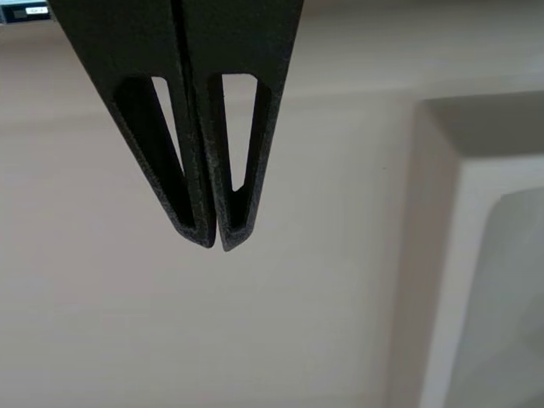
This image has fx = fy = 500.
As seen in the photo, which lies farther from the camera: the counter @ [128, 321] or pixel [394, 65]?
the counter @ [128, 321]
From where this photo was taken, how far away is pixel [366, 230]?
around 28.5 centimetres
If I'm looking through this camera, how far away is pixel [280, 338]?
around 33.4 centimetres
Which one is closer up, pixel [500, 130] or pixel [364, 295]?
pixel [500, 130]
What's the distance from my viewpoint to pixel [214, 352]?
around 34.0 centimetres
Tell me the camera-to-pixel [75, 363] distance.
around 34.1 centimetres
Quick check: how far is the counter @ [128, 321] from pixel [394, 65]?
around 22.5 centimetres
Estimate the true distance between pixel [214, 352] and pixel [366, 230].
around 13.8 centimetres
